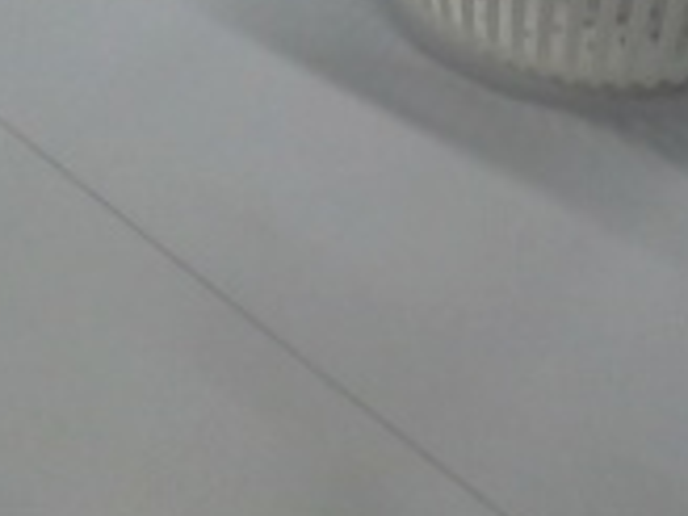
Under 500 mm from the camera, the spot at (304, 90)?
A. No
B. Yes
B
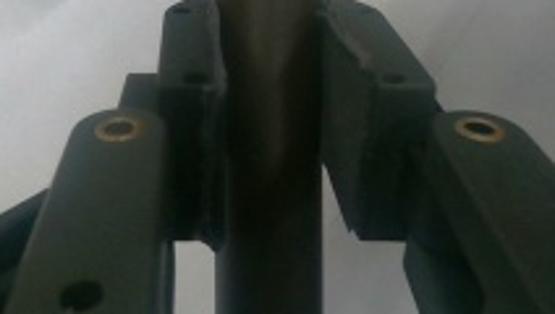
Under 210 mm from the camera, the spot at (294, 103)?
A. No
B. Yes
B
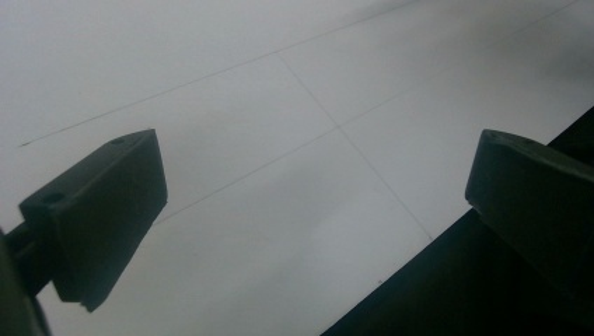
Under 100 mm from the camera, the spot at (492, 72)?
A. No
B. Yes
A
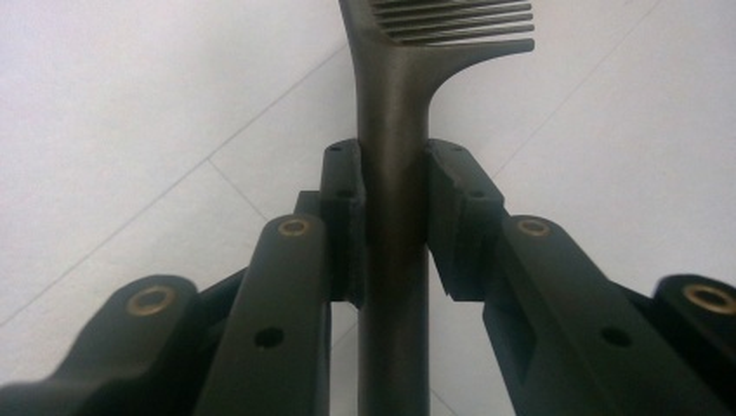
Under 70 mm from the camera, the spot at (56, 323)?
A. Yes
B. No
B
